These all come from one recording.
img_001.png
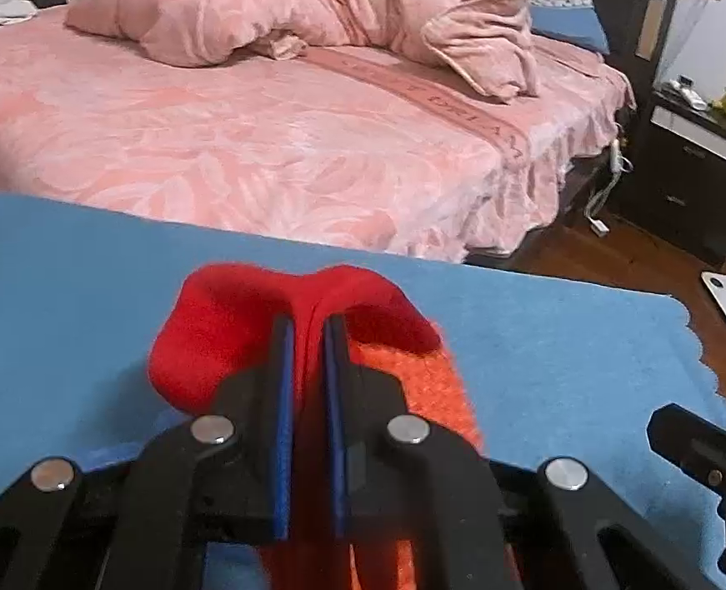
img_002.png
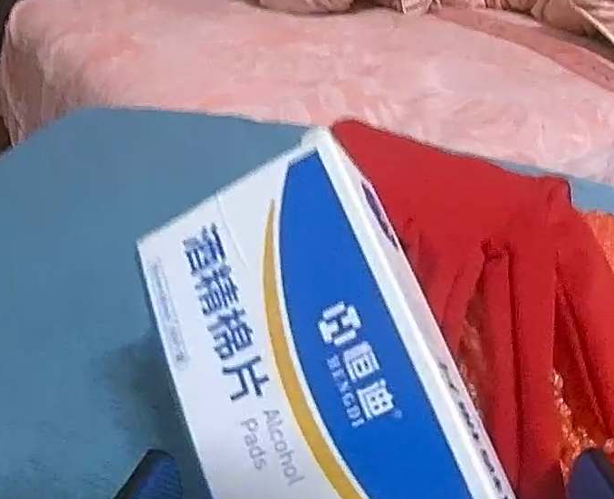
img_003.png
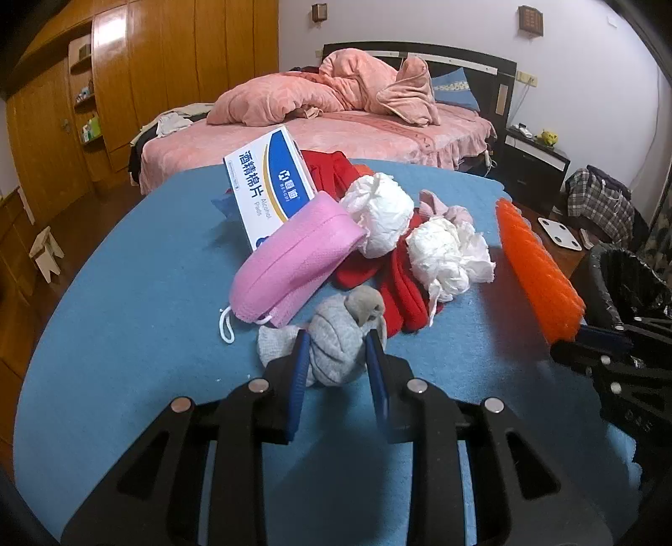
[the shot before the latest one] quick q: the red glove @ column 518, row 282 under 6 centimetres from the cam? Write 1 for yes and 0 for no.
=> 0
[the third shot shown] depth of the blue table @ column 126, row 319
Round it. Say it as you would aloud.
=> Sixteen centimetres.
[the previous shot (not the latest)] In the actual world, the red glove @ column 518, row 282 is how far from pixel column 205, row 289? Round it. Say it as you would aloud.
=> Seven centimetres.
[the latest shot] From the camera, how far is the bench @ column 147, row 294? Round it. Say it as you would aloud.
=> Eighteen centimetres.
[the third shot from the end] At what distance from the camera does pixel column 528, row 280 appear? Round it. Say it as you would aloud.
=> Thirty-eight centimetres.
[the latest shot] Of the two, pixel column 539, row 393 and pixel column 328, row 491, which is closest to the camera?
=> Pixel column 328, row 491.
